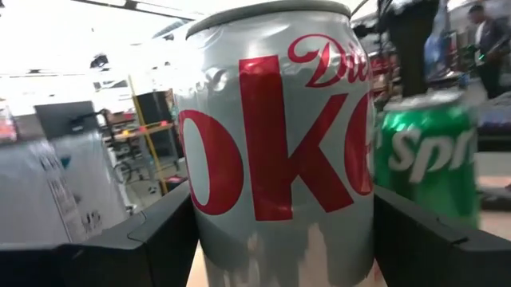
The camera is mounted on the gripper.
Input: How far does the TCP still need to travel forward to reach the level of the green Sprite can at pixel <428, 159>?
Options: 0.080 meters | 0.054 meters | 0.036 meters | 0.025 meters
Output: 0.080 meters
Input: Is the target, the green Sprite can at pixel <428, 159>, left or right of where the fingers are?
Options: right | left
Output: right
